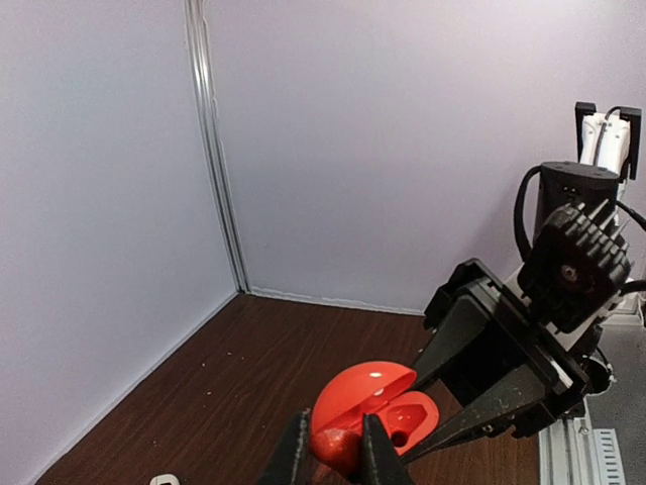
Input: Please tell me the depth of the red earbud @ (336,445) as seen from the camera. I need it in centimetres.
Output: Around 7.4 cm
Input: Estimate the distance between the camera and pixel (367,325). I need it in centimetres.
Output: Around 69.7 cm
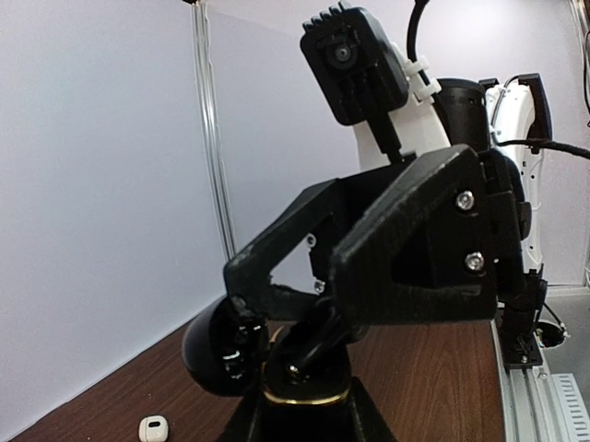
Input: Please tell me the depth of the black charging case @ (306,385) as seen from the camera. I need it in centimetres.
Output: Around 6.7 cm
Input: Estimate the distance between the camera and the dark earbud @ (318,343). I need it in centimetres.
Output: Around 7.6 cm
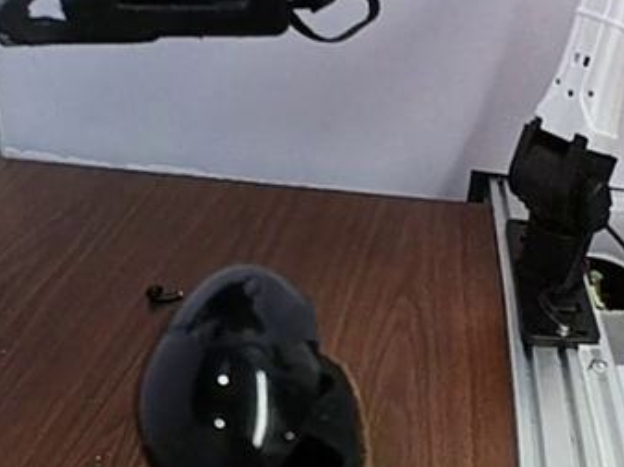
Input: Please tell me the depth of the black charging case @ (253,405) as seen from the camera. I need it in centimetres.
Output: Around 6.6 cm
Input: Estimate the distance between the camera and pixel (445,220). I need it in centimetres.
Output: Around 67.4 cm
